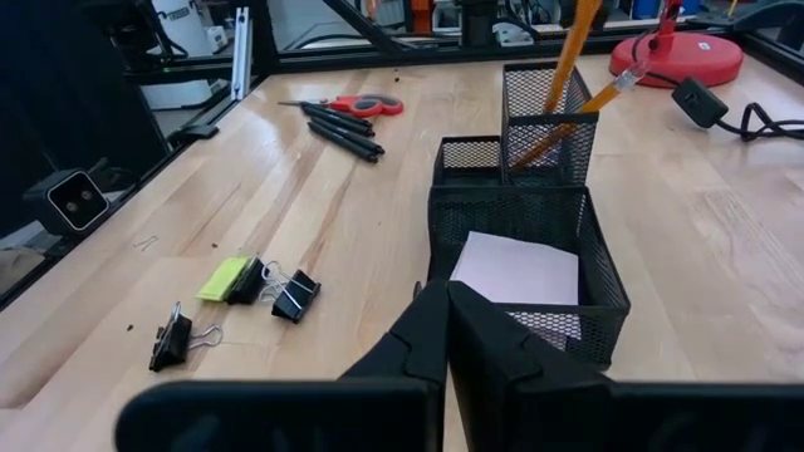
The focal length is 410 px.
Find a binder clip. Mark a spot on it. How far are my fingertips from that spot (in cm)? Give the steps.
Where the fingertips would meet: pixel (443, 295), depth ≈ 10.9 cm
Binder clip: pixel (299, 289), depth ≈ 28.2 cm
Ahead = object depth - fingertip depth = 28.2 - 10.9 = 17.3 cm
Right of the fingertips ≈ -8.3 cm
Down from the fingertips ≈ 2.5 cm
Total distance = sqrt(ahead^2 + right^2 + down^2) = sqrt(17.3^2 + (-8.3)^2 + 2.5^2) = 19.4 cm
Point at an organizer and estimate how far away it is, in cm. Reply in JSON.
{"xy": [532, 214], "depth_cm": 27.8}
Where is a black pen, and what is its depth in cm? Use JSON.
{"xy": [331, 136], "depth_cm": 47.4}
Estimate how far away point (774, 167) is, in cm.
34.9
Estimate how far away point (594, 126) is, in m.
0.24
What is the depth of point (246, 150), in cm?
48.4
